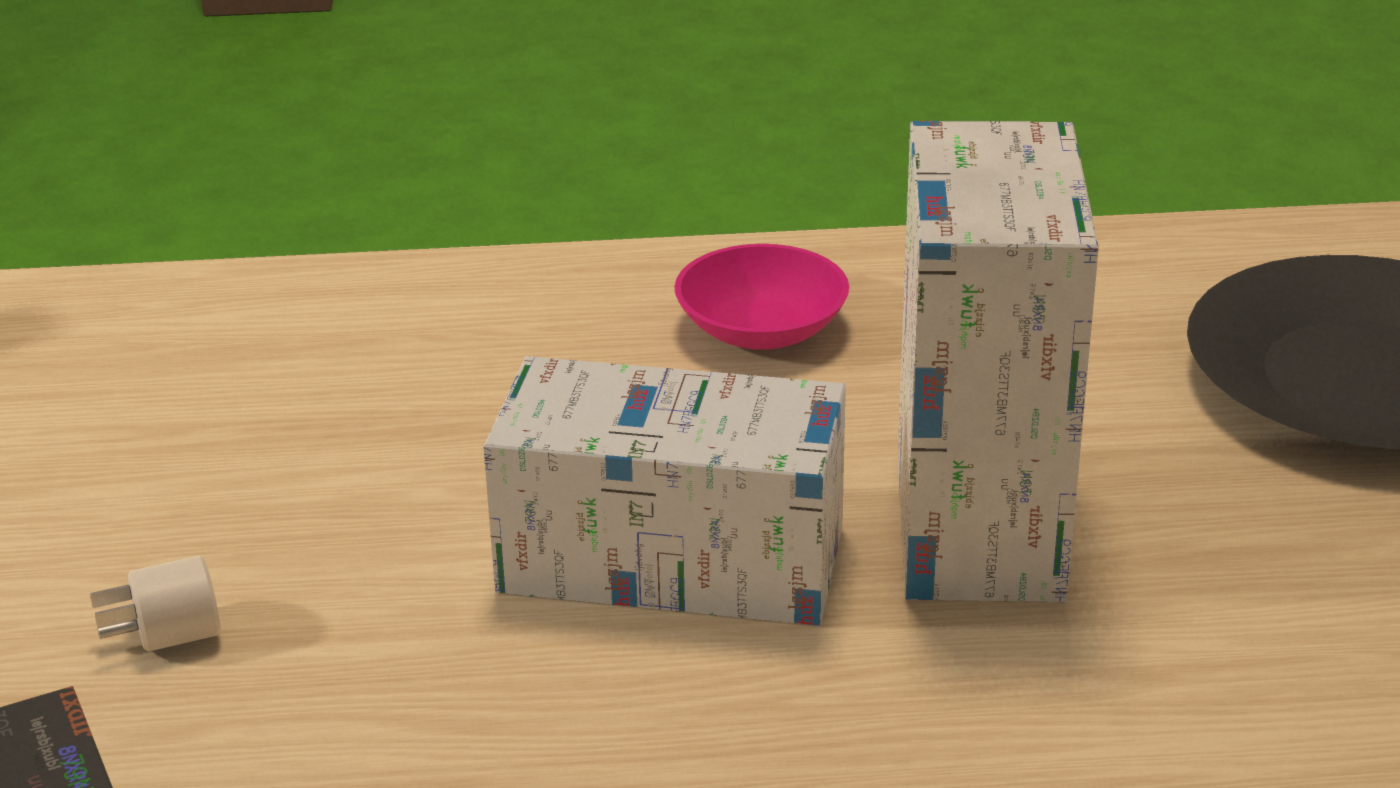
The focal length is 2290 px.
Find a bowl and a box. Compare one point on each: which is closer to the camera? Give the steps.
Bowl: pixel (761, 294), depth: about 108.6 cm
Box: pixel (993, 359), depth: about 83.4 cm
Comparison: 83.4 < 108.6
Answer: box
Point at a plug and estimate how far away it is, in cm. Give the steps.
Pixel: (161, 605)
Edge pixels: (96, 620), (214, 594)
Size in the image = sqrt((214 - 96)^2 + (620 - 594)^2) = 121 px
Physical size: about 4.5 cm
Depth = focal length * physical size / size in the image = 2290 * 4.5 / 121 = 85.2 cm
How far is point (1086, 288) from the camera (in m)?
0.816
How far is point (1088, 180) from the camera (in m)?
2.977
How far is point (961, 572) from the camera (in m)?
0.887
